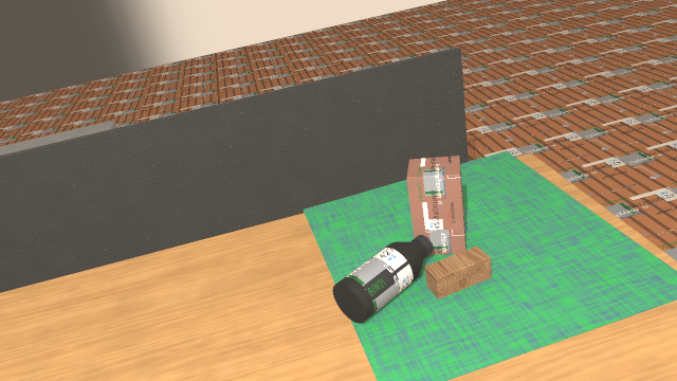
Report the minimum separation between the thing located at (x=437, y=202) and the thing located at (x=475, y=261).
3.2 cm.
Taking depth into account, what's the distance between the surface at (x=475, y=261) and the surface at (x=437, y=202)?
9.4 cm.
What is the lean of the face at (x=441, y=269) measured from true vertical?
89 deg.
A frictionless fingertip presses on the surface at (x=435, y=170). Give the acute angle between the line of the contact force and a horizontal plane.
89 deg.
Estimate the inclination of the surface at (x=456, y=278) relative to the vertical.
0 deg.
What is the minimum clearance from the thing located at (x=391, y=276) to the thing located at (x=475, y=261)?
0.7 cm.
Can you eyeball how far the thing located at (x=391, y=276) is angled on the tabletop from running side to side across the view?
43 deg.
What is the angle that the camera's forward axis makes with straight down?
61 deg.
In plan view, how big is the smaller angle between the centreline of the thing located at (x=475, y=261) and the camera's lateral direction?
21 deg.
